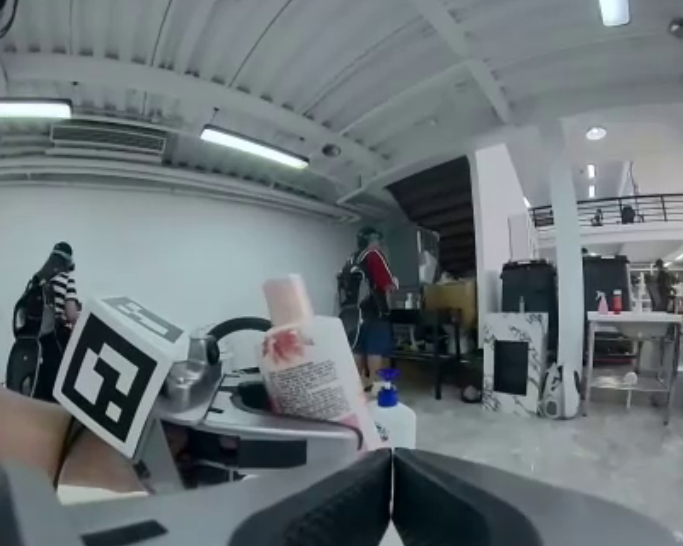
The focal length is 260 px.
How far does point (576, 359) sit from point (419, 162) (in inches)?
111.89

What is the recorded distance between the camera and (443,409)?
1923mm

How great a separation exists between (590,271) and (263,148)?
11.466 ft

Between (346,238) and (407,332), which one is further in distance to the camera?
(346,238)

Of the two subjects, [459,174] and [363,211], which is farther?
[363,211]

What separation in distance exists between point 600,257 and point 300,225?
4.315m

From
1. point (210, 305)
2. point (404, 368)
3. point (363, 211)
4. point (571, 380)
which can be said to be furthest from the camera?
point (363, 211)

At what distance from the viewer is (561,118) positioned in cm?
183.4

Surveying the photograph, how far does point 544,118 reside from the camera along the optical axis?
195.6cm

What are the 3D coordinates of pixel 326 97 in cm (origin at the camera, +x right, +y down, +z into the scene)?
(-20.7, -179.0, 250.6)

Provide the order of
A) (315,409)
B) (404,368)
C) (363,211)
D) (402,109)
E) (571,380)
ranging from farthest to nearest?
(363,211)
(404,368)
(402,109)
(571,380)
(315,409)

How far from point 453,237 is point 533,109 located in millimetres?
2536

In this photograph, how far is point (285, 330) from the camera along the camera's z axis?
0.165m

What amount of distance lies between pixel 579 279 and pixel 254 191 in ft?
13.094

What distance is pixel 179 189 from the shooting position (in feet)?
11.181

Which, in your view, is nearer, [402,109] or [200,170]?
[402,109]

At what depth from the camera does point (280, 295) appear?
0.178 metres

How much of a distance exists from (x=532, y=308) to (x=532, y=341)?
82.4 cm

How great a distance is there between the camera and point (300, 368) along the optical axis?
0.157 m

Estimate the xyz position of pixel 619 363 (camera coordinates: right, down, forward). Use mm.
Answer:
(2513, 705, 1414)

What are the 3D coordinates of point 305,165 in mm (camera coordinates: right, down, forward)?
(-451, -1303, 3161)

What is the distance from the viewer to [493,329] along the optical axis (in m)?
1.802

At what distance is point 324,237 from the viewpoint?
4947 millimetres
